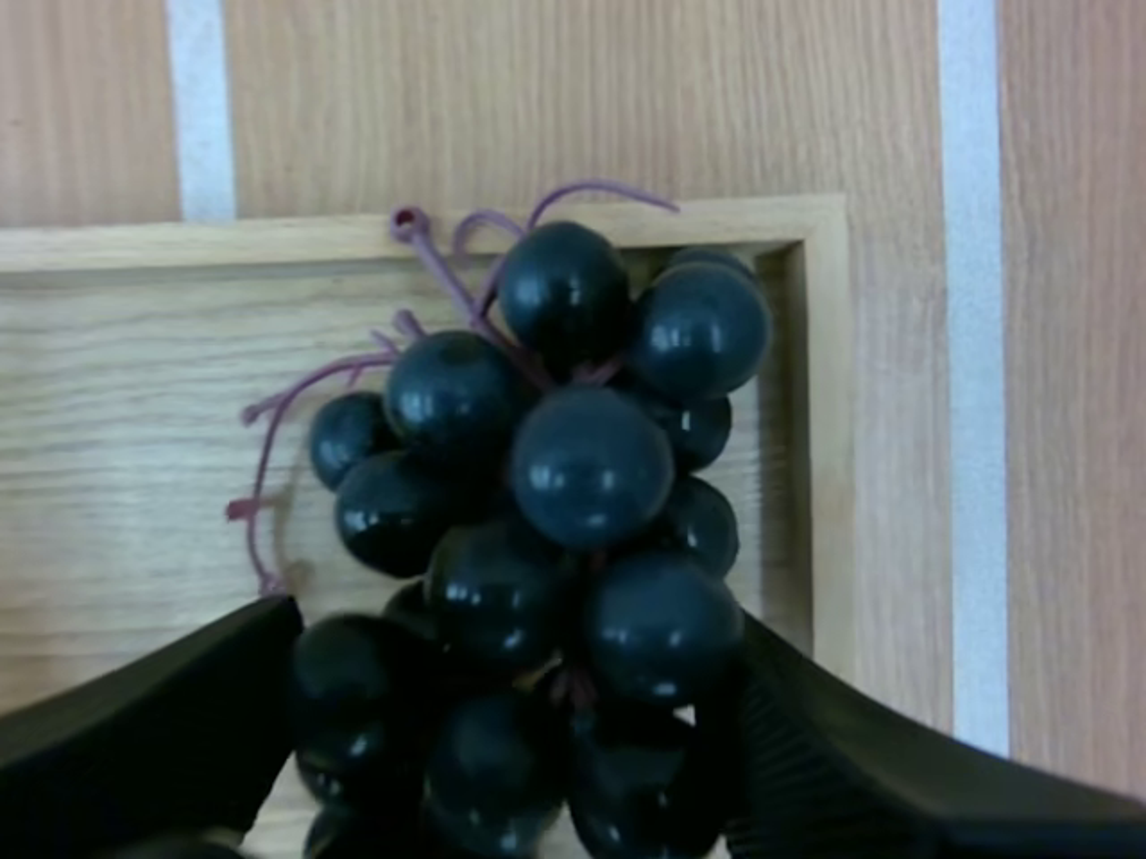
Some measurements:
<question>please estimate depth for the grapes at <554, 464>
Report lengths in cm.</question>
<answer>8.0 centimetres or so.</answer>
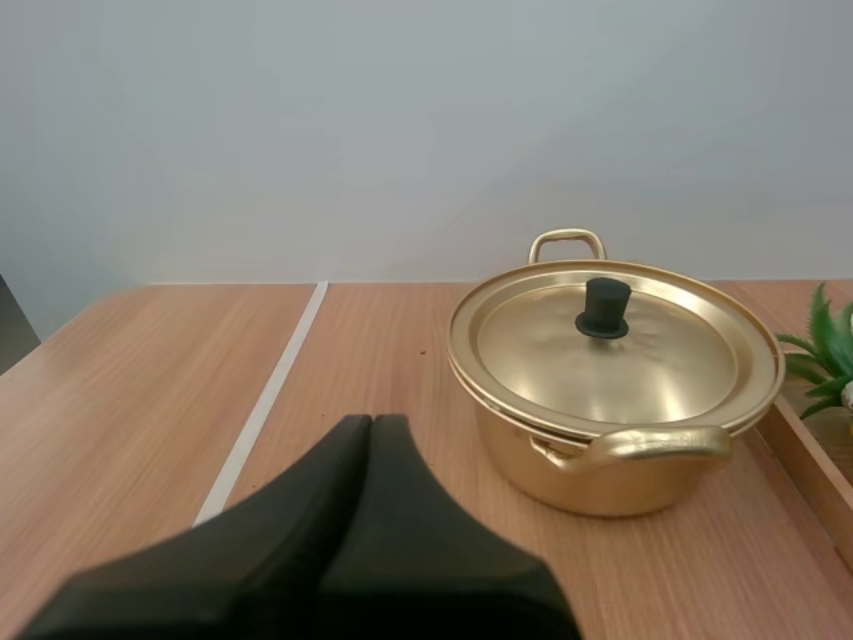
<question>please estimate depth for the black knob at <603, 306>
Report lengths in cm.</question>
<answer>26.2 centimetres or so.</answer>
